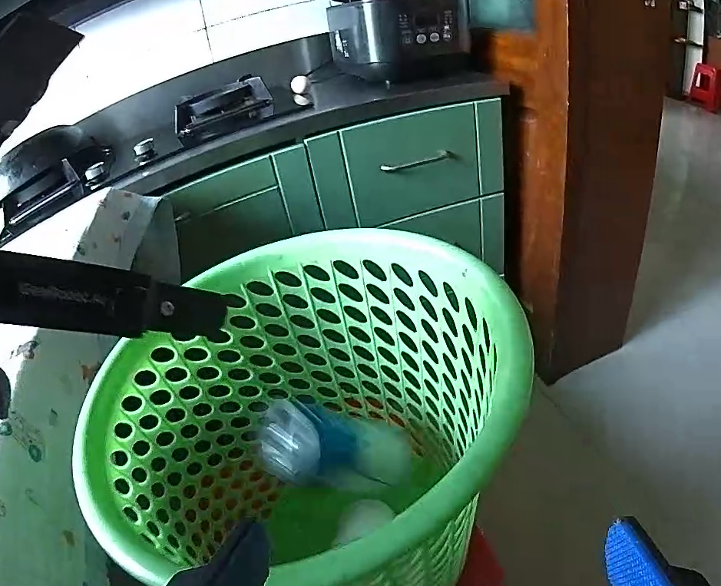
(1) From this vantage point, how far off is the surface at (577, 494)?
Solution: 879 mm.
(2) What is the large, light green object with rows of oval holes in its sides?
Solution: It is a plastic basket.
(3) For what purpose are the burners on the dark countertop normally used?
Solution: They are normally used for heating pots and pans to cook food.
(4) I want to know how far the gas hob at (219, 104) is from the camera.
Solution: 924 mm.
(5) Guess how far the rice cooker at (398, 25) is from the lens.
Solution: 819 mm.
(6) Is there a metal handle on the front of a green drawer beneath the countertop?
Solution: Yes, a metal handle is fitted to the front of a green drawer beneath the countertop.
